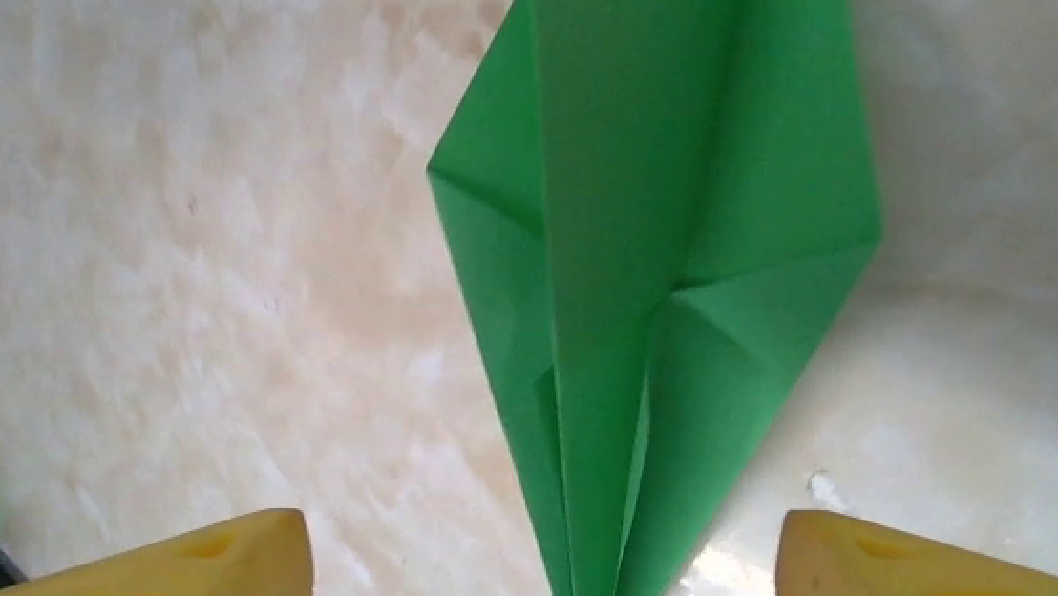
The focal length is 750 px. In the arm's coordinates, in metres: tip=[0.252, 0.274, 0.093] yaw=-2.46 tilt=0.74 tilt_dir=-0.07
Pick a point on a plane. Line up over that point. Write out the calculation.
Plane: pixel (655, 180)
Going straight down, the gripper lands at: (737, 445)
Offset right in the picture ≈ -0.012 m
Offset up in the picture ≈ 0.053 m
Picture right, in the arm's axes = (cos(yaw), sin(yaw)) = (cos(-2.46), sin(-2.46)) = (-0.777, -0.630)
Picture up, in the arm's axes = (-sin(yaw), cos(yaw)) = (0.630, -0.777)
Move = offset right · picture right + offset up · picture up = -0.012 · (-0.777, -0.630) + 0.053 · (0.630, -0.777) = (0.043, -0.034) m
Goal = tip + move = (0.252, 0.274) + (0.043, -0.034) = (0.295, 0.240) m
Distance to move = √(0.043² + (-0.034)²) = 0.055 m
Lined up before moving (within 0.02 m)? 0.055 ≥ 0.02, so no
